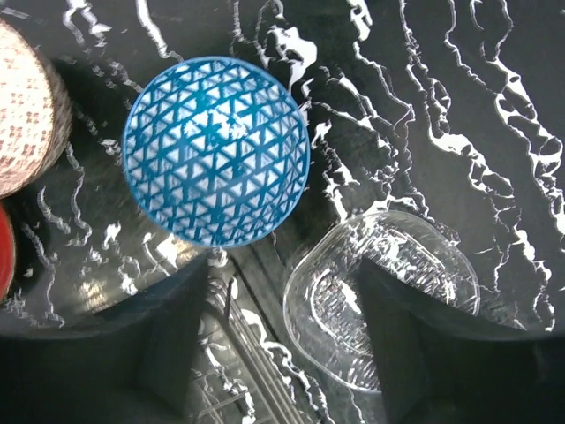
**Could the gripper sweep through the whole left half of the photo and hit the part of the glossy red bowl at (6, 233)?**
yes

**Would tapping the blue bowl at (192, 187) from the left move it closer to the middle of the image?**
yes

